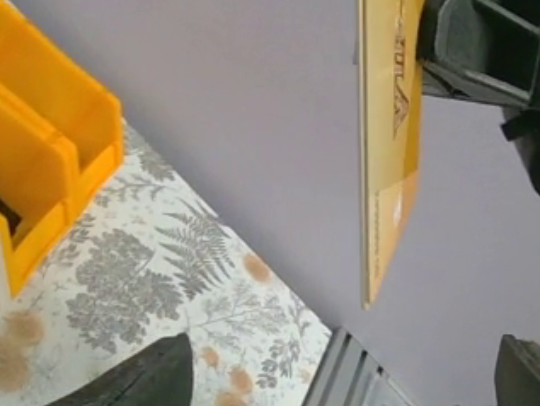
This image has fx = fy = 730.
**The spot at pixel <292, 190> is it farther from camera than the spot at pixel <89, 217>? True or false?**
true

**What depth does the camera see the spot at pixel <217, 348> at? (Unit: cm) Round it. Digits only.**
72

**Of the spot at pixel <12, 405> and the spot at pixel <140, 229>, which sits deeper in the scene?**
spot at pixel <140, 229>

**How far away does the spot at pixel <201, 28> sit from the point where this was shot? (Unit: cm) Round it. Digits only.**
83

**Estimate how far from the lens the spot at pixel <159, 326> is. (Unit: cm) Round it. Digits only.**
69

